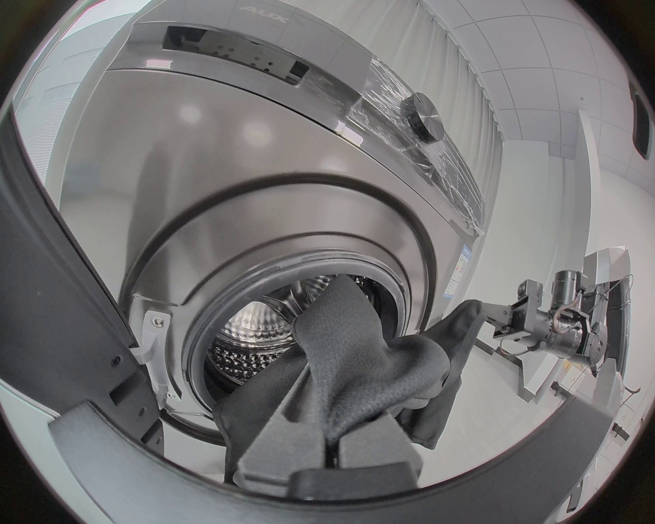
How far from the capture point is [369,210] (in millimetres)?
173

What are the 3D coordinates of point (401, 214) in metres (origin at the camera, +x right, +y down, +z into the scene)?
(0.083, -0.053, 0.189)

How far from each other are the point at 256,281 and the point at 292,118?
0.424 ft

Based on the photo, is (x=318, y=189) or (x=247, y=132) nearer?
(x=247, y=132)

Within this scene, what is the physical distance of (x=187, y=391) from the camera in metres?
0.14

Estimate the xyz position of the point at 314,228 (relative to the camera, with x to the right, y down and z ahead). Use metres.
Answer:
(-0.012, -0.030, 0.155)

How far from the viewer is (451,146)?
0.19 metres

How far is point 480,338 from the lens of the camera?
1612mm

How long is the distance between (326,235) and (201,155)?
119 mm

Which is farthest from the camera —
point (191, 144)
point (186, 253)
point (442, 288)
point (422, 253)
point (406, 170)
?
point (442, 288)

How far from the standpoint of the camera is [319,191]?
14.2 centimetres

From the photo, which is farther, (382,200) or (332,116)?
(382,200)

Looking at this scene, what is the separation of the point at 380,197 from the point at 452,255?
20.3 centimetres

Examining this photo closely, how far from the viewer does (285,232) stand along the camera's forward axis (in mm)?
144

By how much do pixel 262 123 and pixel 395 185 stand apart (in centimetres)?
13.2

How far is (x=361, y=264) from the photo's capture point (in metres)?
0.18

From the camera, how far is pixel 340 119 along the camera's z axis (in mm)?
118

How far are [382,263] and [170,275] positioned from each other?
20.6cm

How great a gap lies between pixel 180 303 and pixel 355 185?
0.600 feet

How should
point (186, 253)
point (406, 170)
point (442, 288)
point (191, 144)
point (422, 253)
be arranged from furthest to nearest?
point (442, 288)
point (422, 253)
point (406, 170)
point (186, 253)
point (191, 144)

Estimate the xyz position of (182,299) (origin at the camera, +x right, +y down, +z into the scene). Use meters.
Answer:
(-0.121, 0.031, 0.119)

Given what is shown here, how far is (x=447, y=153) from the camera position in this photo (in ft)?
0.61

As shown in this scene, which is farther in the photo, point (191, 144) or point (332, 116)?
point (332, 116)
